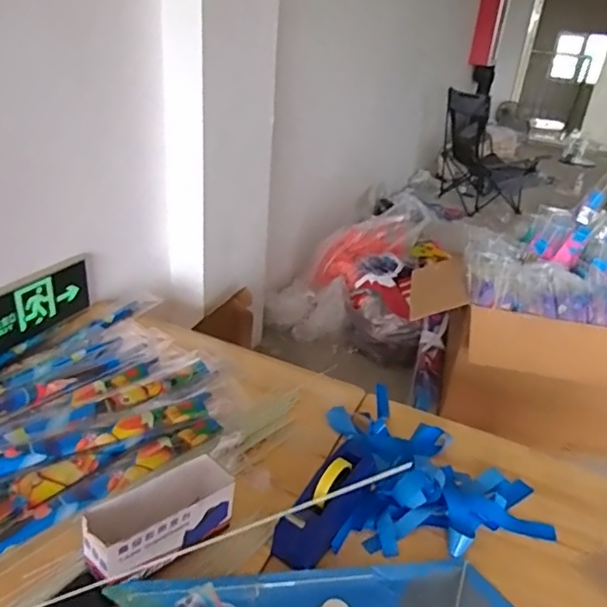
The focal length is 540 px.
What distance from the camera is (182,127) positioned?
6.338 ft

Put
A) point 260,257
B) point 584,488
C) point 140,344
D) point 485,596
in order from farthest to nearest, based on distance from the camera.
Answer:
point 260,257
point 140,344
point 584,488
point 485,596

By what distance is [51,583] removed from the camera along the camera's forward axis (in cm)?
79.8

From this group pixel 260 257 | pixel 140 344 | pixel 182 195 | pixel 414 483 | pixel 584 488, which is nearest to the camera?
pixel 414 483

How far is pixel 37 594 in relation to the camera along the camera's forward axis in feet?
2.559

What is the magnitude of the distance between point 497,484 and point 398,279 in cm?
164.2

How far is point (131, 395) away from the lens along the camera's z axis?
1.132 metres

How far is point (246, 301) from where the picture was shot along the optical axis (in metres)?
2.231

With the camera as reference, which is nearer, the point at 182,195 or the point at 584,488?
the point at 584,488

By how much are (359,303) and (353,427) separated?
4.799 ft

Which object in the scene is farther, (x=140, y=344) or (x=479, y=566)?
(x=140, y=344)

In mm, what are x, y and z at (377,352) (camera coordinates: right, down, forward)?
(363, 239, 2634)

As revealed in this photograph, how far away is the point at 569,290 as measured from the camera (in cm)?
174.0

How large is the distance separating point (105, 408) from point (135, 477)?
0.176 metres

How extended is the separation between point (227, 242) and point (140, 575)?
1533mm

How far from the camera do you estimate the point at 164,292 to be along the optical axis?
2.007 m

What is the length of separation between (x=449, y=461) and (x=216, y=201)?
1.338 metres

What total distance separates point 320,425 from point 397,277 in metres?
1.572

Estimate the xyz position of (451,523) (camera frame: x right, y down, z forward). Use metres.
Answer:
(0.257, 0.382, 0.936)

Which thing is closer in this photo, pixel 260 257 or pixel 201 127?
pixel 201 127

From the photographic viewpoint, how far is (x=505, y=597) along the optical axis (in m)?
0.838

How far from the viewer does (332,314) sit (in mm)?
2758

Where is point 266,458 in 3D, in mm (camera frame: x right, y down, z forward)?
(-73, 304, 1057)
